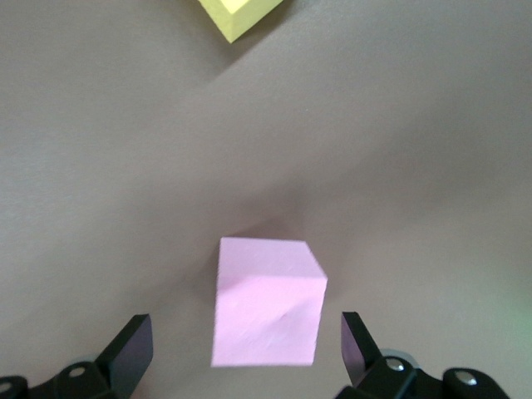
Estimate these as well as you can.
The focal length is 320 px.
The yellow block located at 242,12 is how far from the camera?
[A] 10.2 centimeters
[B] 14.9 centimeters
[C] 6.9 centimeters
B
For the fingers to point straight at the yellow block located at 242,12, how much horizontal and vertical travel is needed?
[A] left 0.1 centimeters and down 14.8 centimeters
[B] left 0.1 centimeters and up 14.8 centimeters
B
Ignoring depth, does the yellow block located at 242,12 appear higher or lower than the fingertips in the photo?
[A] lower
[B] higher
B
